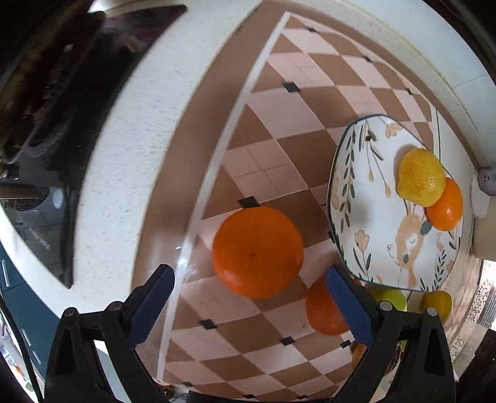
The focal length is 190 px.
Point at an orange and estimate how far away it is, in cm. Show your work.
Position in the image: (257, 248)
Edges: (212, 252), (303, 252)
Size in pixels = 303 - 212 = 91 px
Physical size ≈ 5.8 cm
Distance = focal length × physical size / size in pixels = 190 × 5.8 / 91 = 12.1 cm
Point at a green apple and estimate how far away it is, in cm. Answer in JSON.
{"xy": [381, 293], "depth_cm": 14.0}
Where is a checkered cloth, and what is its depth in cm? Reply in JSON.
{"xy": [233, 346], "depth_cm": 15.9}
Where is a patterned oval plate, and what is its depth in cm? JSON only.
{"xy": [386, 241], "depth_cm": 15.7}
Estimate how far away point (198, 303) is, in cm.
15.5
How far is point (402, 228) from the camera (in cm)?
15.9
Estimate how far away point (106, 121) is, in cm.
14.0
